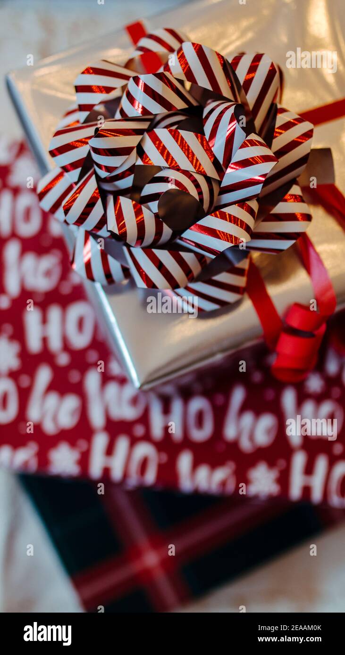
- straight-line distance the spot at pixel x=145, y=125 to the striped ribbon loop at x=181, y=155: 0.02 m
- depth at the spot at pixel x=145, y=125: 0.27 m
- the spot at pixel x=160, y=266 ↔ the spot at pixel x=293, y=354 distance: 0.08 m
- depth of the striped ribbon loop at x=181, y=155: 0.26 m
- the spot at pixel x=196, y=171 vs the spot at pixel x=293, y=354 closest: the spot at pixel x=196, y=171
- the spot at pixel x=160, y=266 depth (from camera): 0.28 m
